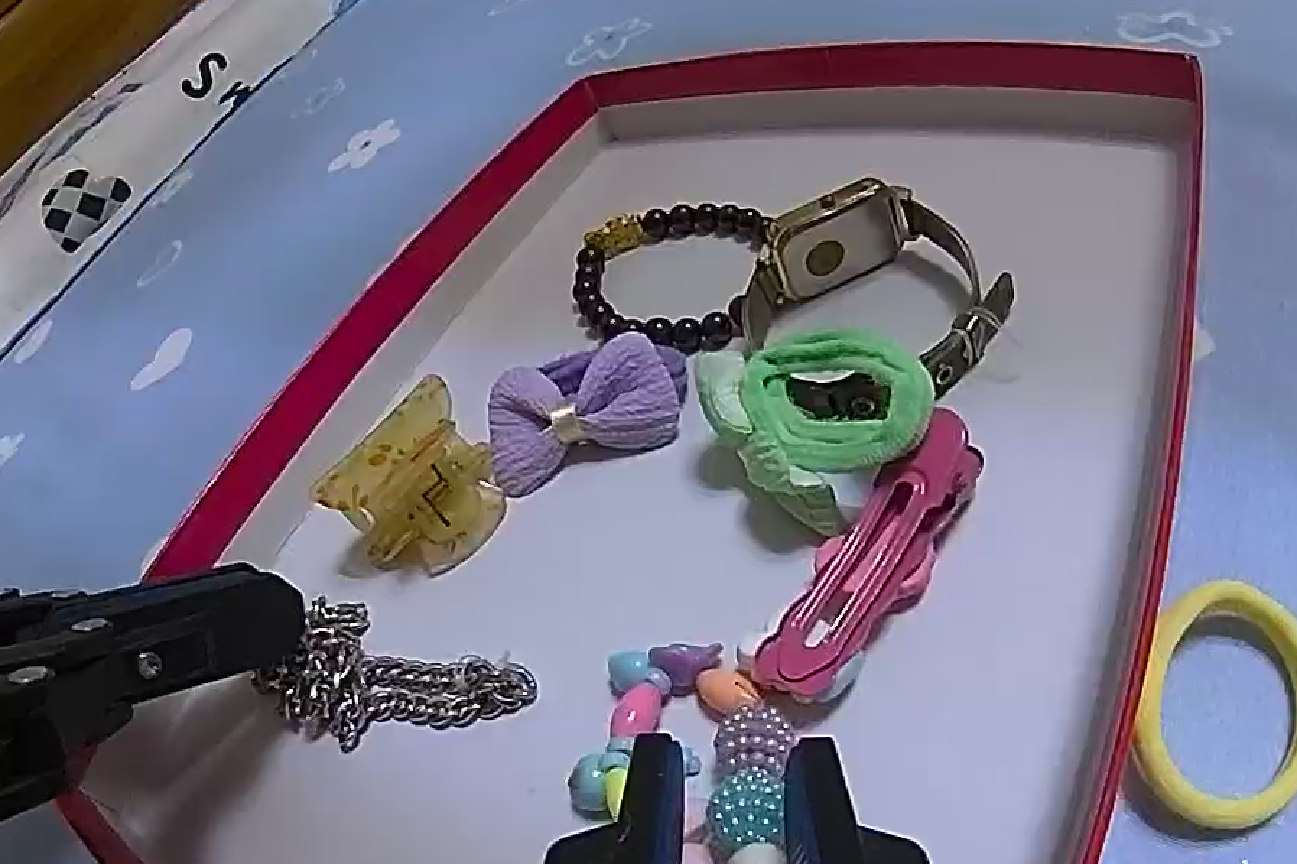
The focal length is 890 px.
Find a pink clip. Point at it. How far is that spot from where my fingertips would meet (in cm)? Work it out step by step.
Where the fingertips would meet: pixel (720, 778), depth ≈ 12.9 cm
Pink clip: pixel (878, 567), depth ≈ 15.0 cm
Ahead = object depth − fingertip depth = 15.0 − 12.9 = 2.1 cm
Right of the fingertips ≈ 2.7 cm
Down from the fingertips ≈ -3.1 cm
Total distance = √(ahead² + right² + down²) = √(2.1² + 2.7² + (-3.1)²) = 4.6 cm
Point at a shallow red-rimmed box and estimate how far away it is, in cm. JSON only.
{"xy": [1062, 156], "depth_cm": 21.5}
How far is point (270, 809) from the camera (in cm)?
17.0
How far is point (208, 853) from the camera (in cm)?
16.8
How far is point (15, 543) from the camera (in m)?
0.290
